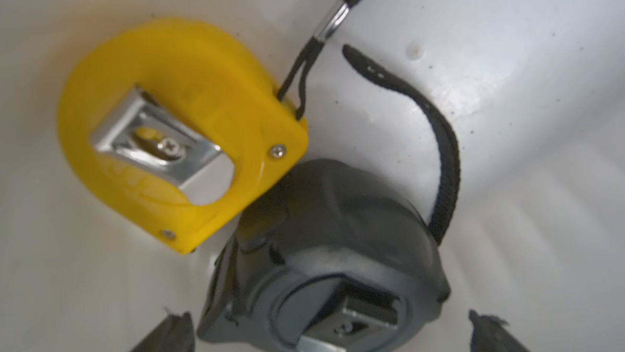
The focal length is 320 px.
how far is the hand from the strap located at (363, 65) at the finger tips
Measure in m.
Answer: 0.072
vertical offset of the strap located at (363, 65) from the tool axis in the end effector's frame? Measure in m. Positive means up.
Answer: 0.064
